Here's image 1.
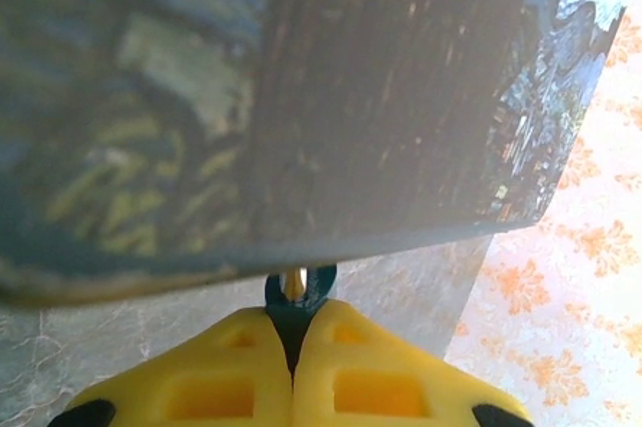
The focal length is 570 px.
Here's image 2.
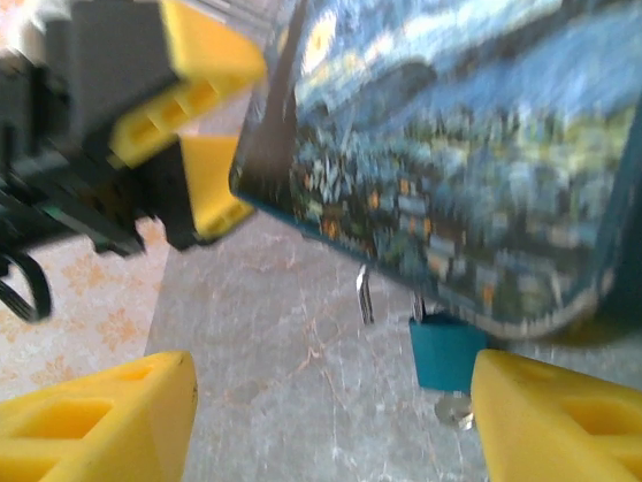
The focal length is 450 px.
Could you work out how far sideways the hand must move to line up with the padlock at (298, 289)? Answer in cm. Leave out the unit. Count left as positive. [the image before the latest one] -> -0.1
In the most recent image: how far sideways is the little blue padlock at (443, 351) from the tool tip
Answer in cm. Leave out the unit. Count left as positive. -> -3.4
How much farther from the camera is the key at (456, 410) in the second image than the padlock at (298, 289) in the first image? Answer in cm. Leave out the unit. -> 6.9
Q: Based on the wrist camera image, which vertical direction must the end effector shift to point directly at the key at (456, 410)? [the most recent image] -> down
